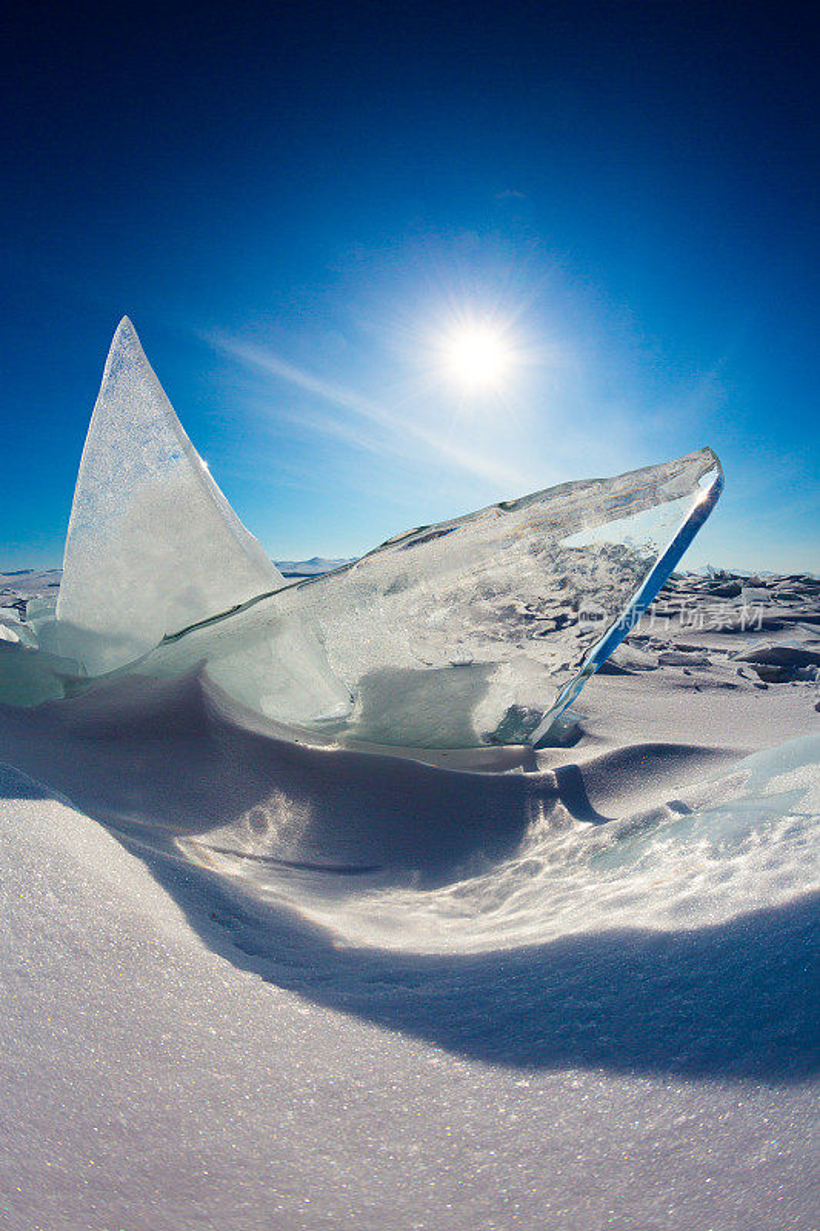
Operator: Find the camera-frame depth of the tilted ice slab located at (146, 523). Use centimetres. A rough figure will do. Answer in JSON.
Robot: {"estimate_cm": 145}
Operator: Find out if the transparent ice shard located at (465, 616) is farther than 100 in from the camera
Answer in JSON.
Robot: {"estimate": false}
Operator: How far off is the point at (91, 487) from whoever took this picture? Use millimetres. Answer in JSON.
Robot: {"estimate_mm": 1474}
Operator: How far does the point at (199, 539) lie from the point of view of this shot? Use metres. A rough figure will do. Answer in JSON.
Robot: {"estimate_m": 1.45}
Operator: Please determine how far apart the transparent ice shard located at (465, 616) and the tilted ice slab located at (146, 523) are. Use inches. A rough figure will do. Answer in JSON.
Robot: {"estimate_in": 28}
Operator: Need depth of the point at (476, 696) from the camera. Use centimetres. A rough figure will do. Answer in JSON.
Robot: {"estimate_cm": 136}
